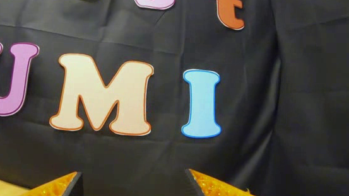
[INFO] camera-to-surface at x=233, y=53 distance: 0.930 meters
[INFO] point-to-point distance the surface at x=210, y=41–the surface at x=211, y=95: 0.283 meters
[INFO] range the surface at x=229, y=129 to the surface at x=233, y=53: 0.406 meters
[INFO] further back: the surface at x=254, y=178 or the surface at x=159, y=17: the surface at x=254, y=178
[INFO] camera range to the surface at x=210, y=41: 0.887 meters
[INFO] the surface at x=229, y=129 range from camera: 0.854 meters
